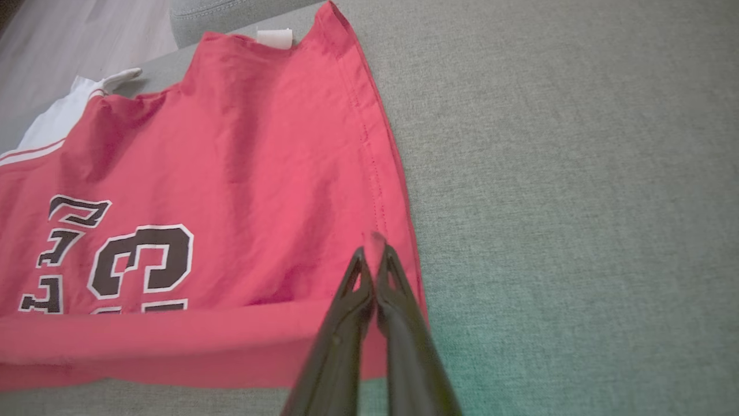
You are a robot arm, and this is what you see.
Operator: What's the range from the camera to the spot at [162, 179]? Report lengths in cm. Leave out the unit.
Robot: 19.3
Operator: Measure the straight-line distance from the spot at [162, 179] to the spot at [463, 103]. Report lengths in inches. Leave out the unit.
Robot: 8.1
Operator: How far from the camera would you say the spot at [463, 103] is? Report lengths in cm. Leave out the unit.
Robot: 17.4
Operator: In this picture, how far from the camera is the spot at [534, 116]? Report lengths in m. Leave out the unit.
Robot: 0.163
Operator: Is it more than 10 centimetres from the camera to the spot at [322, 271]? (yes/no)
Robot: yes
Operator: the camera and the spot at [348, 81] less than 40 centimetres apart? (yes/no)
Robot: yes
